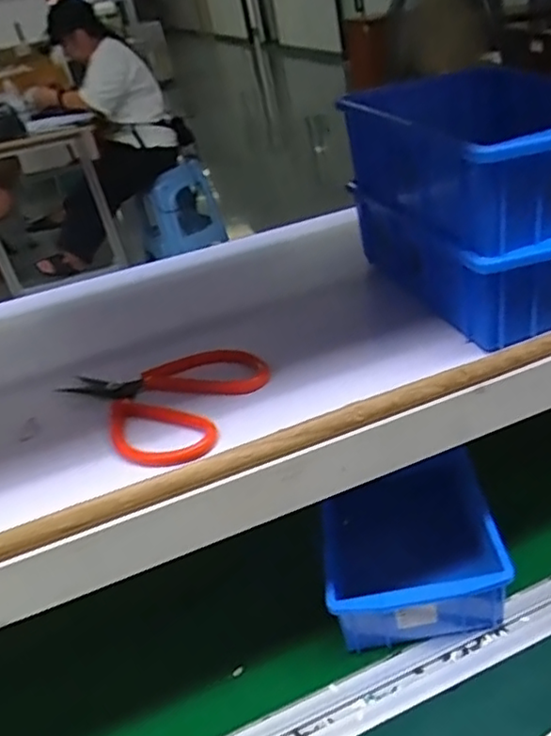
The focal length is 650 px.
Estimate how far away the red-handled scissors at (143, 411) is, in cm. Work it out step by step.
Edge pixels: (59, 392), (251, 354)
Real size parallel to the image plane ≈ 11.8 cm
Apparent size = √((251 − 59)² + (392 − 354)²) = 196 px
Depth = focal length × real size / apparent size = 650 × 11.8 / 196 = 39.1 cm
